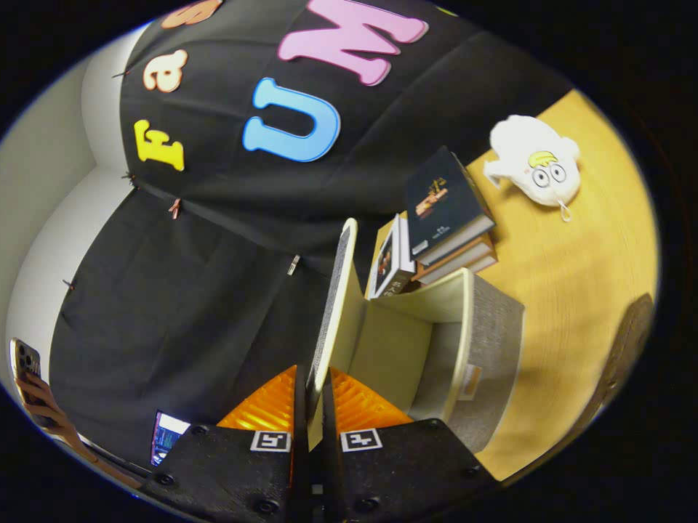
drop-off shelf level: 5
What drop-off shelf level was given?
Shelf level 5.

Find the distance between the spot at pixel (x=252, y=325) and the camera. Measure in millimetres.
940 millimetres

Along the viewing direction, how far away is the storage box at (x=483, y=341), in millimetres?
190 millimetres

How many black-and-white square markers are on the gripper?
There are two square markers on the gripper.

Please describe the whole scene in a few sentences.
A gripper with orange fingers holds the edge of a pale panel beside an open fabric storage box on a wooden table. Behind the box are some books and a white toy with a cartoon face. A black cloth decorated with colourful letters hangs in the background.

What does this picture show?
It shows a gripper at an open storage box on a wooden table, with books, a white toy and a black cloth with colourful letters nearby.

